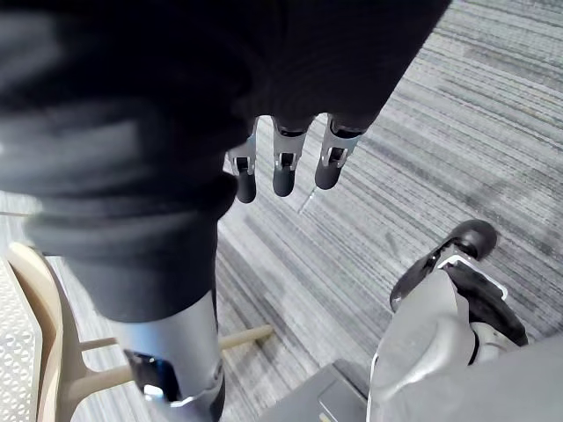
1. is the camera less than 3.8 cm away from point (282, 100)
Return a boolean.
False
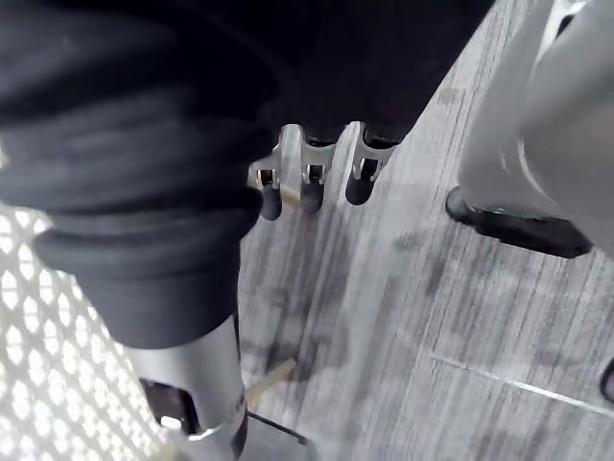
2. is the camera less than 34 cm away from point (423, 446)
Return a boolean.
False
